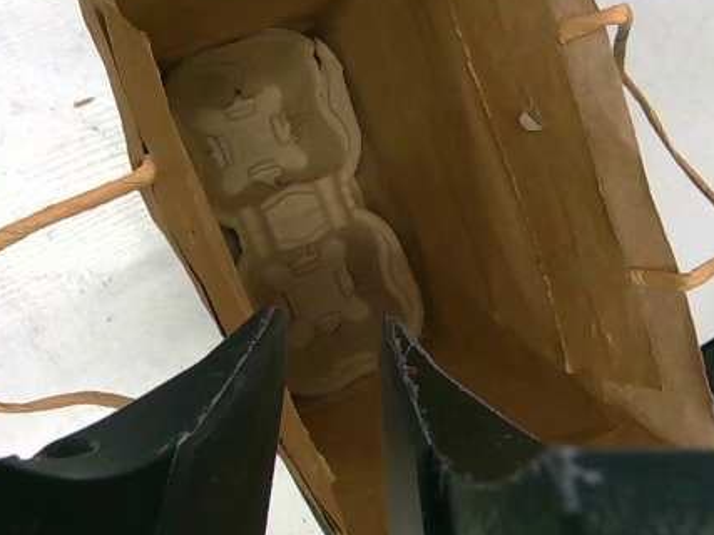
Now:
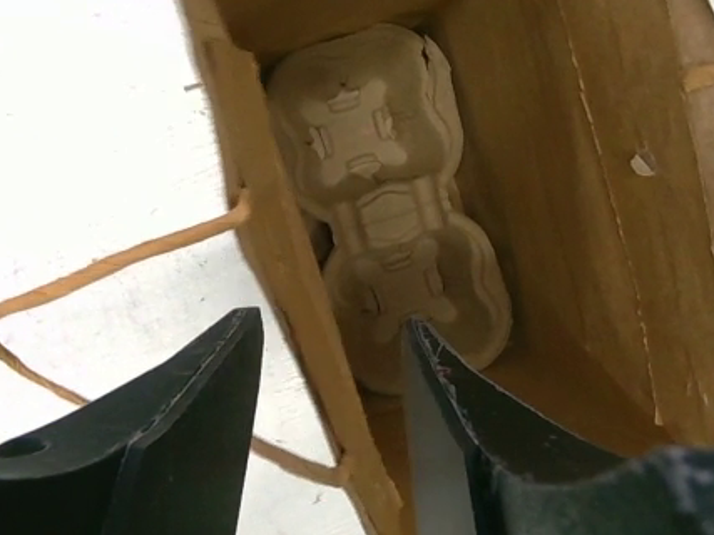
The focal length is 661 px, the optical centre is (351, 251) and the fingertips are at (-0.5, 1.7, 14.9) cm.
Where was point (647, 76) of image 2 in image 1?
[526, 34]
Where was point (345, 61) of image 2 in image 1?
[238, 67]
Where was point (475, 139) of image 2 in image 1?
[372, 136]
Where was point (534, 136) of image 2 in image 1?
[421, 118]
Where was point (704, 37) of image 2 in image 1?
out of view
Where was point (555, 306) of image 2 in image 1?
[460, 285]
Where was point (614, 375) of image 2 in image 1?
[524, 337]
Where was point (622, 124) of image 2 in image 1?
[508, 85]
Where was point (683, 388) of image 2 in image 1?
[588, 332]
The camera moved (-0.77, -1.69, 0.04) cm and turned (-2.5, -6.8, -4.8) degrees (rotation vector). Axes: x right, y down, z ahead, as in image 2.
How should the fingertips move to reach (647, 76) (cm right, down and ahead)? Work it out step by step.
Same point in image 1: (526, 34)
Lens distortion: small
Corrected for the turn = (526, 34) rotated by (2.5, 6.8, 4.8) degrees = (637, 11)
Parallax in y = 11 − 76 = -65 px
Pixels from centre = 11 − 251 = -240 px
Depth = (focal length × move down − pixels from centre × move ahead) ÷ parallax = (661 × (-1.69) − (-240) × 0.04) ÷ (-65) = (-1117.09 − (-9.6)) ÷ (-65) = -1107.49 ÷ (-65) = 17.0 cm
Right of the camera ≈ 7.8 cm
Down from the camera ≈ -4.6 cm
From the fingertips = (right, down, depth) − fingertips = (7.8, -4.6, 17.0) − (-0.5, 1.7, 14.9) = (8.3, -6.3, 2.1) cm
Would the fingertips close on that exact spot? no
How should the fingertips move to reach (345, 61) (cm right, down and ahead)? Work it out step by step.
Same point in image 1: (238, 67)
Lens distortion: small
Corrected for the turn = (238, 67) rotated by (2.5, 6.8, 4.8) degrees = (333, 32)
Parallax in y = 32 − 61 = -29 px
Pixels from centre = 32 − 251 = -219 px
Depth = (focal length × move down − pixels from centre × move ahead) ÷ parallax = (661 × (-1.69) − (-219) × 0.04) ÷ (-29) = (-1117.09 − (-8.76)) ÷ (-29) = -1108.33 ÷ (-29) = 38.2 cm
Right of the camera = (x − centre x) × depth ÷ focal length = (345 − 351) × 38.2 ÷ 661 = -0.3 cm
Down from the camera = (y − centre y) × depth ÷ focal length = (61 − 251) × 38.2 ÷ 661 = -11.0 cm
From the fingertips = (right, down, depth) − fingertips = (-0.3, -11.0, 38.2) − (-0.5, 1.7, 14.9) = (0.2, -12.7, 23.3) cm
Would the fingertips close on that exact spot? no
